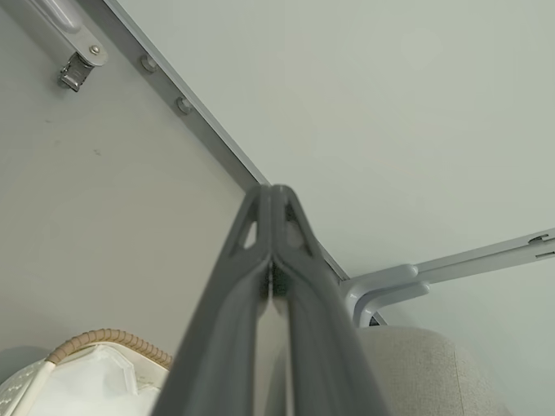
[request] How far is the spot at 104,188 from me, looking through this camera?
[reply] 562 mm
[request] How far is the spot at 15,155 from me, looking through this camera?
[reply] 472 mm
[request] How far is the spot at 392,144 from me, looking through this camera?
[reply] 731 mm
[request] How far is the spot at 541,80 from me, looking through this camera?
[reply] 593 mm
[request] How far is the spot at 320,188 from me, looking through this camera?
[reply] 825 mm
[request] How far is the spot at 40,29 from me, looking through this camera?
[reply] 537 mm
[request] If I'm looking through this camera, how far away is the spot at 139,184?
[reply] 610 mm
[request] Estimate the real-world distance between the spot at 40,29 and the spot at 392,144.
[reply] 598 mm
